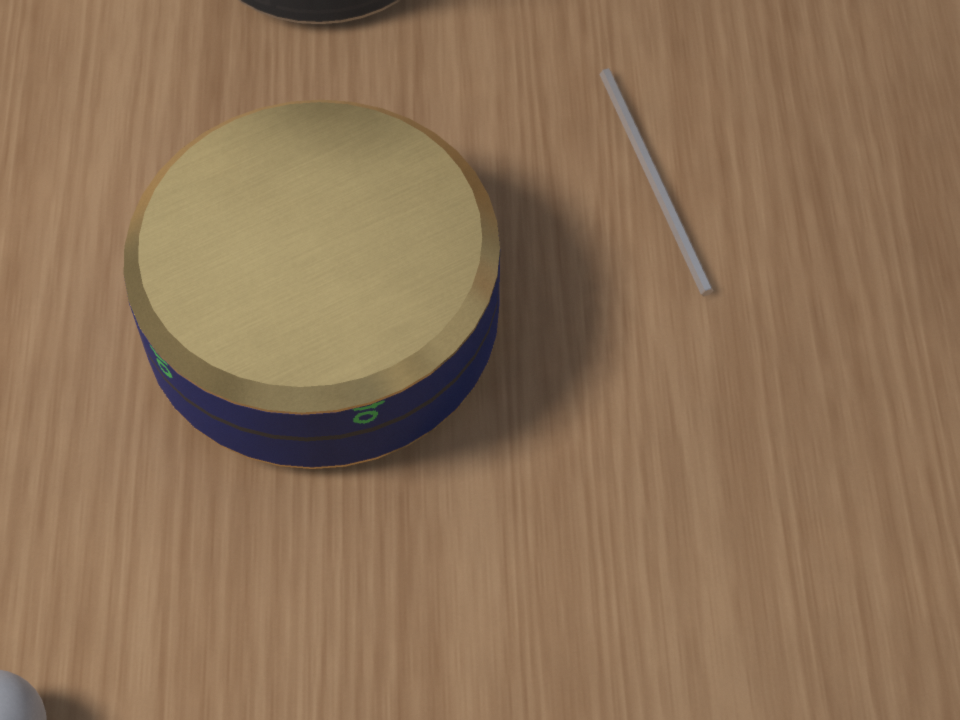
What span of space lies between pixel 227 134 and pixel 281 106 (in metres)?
0.015

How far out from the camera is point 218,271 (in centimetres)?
36.9

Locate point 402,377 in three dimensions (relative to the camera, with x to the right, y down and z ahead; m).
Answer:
(-0.017, 0.004, 0.358)

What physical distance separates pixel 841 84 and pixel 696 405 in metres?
0.106

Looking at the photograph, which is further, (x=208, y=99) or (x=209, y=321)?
(x=208, y=99)

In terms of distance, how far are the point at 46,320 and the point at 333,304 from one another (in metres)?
0.083

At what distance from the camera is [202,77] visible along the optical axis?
1.450ft

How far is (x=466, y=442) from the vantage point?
38.7cm

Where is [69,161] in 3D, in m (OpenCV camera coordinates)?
(-0.105, -0.051, 0.428)

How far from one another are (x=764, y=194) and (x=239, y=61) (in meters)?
0.143

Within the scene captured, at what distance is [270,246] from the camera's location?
37.3 centimetres

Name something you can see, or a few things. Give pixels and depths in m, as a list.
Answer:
- can [315, 282]: 0.368 m

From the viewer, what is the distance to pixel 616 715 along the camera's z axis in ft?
1.163

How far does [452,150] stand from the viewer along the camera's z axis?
389 mm

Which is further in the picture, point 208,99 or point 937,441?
point 208,99

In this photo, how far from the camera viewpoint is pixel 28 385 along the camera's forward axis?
1.295 ft

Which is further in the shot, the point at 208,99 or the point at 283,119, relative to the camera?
the point at 208,99

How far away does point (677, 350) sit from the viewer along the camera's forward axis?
15.74 inches
